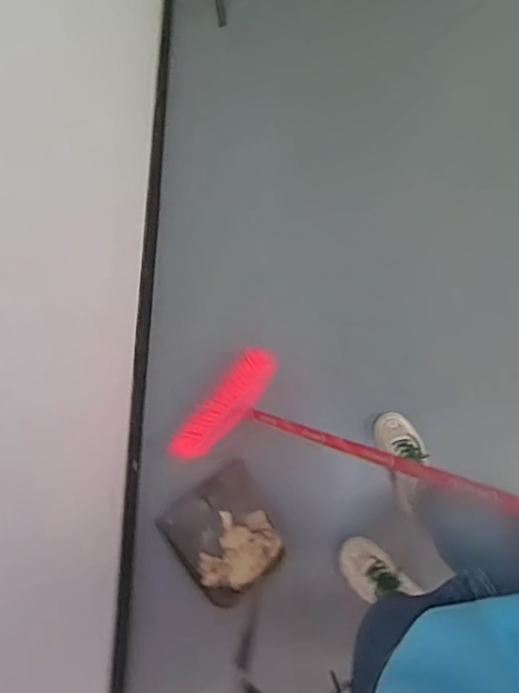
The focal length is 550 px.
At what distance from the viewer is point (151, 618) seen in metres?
1.277

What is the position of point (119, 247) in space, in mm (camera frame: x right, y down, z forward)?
(-341, -240, 1335)

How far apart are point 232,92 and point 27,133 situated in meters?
1.109

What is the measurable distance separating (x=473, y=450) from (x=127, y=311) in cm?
143.7

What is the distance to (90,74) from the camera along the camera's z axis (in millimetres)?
1282

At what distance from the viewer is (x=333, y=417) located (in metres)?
2.100

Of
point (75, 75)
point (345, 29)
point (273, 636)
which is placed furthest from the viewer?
point (345, 29)

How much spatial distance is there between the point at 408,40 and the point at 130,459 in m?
1.724

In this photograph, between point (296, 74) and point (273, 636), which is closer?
point (273, 636)

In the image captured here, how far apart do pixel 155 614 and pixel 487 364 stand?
1.444 m

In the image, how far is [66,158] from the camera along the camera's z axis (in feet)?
3.804

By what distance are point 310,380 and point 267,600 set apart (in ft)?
3.409

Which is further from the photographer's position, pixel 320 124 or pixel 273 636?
pixel 320 124

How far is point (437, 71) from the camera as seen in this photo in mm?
1942

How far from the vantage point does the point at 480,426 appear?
81.21 inches

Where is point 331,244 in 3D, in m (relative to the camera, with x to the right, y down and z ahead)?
(0.273, -0.388, 2.079)

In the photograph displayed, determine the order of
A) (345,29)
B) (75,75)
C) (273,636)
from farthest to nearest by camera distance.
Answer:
1. (345,29)
2. (75,75)
3. (273,636)

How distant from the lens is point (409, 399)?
6.926 feet

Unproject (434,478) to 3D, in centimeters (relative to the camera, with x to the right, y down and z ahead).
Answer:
(22.4, 16.8, 70.1)

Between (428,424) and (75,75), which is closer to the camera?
(75,75)

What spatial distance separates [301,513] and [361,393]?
93.9cm

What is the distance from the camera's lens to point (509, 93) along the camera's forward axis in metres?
1.820

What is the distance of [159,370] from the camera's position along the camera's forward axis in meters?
1.478
